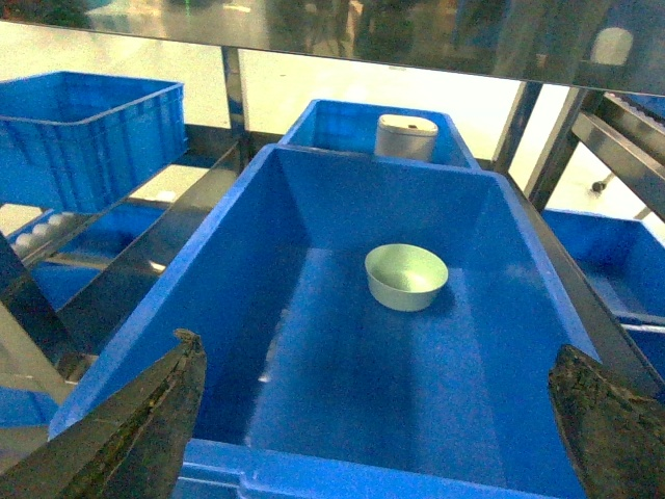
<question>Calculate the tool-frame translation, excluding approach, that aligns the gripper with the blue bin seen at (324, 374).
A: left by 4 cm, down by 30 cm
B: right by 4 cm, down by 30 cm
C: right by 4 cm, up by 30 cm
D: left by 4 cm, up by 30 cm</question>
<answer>A</answer>
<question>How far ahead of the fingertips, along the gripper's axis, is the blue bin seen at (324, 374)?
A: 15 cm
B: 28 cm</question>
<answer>B</answer>
